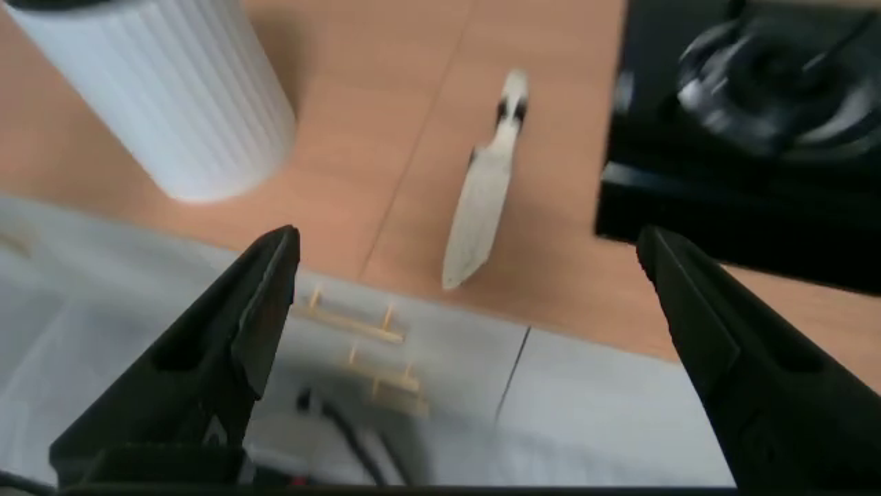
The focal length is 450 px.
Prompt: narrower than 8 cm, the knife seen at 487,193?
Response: yes

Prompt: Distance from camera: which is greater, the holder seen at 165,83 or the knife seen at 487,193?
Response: the knife

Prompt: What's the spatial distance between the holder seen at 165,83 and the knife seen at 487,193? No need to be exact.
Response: 0.28 m

